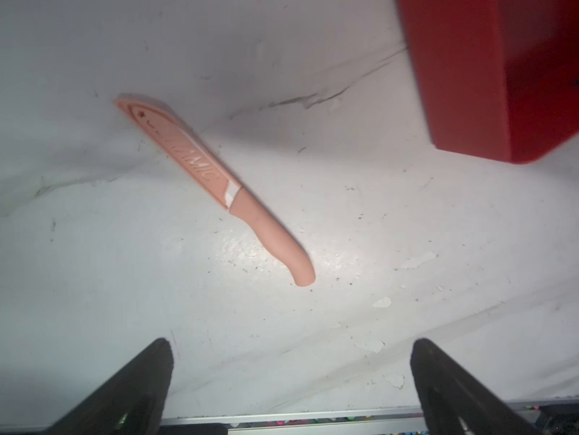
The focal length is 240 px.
From the fingertips, how would one move along the gripper's axes to arrive at the salmon-pink fruit knife located at column 167, row 130, in millimetres? 80 millimetres to the left, 63 millimetres up, 95 millimetres forward
